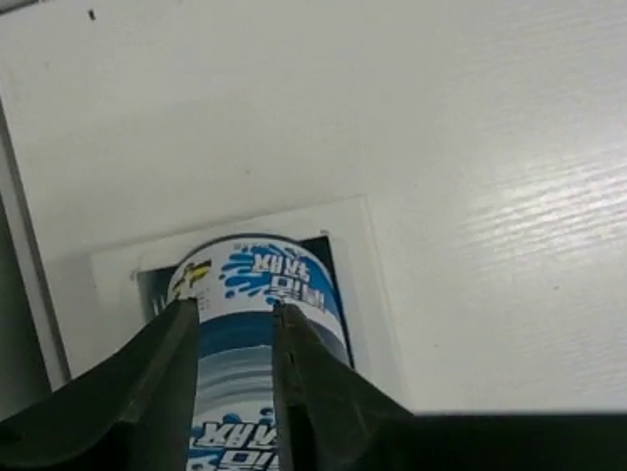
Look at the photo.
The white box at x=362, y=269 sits 13.1 inches from the camera.
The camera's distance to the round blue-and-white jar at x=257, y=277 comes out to 8.9 inches.
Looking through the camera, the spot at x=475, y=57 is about 14.3 inches away.
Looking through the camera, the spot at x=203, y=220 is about 14.6 inches away.
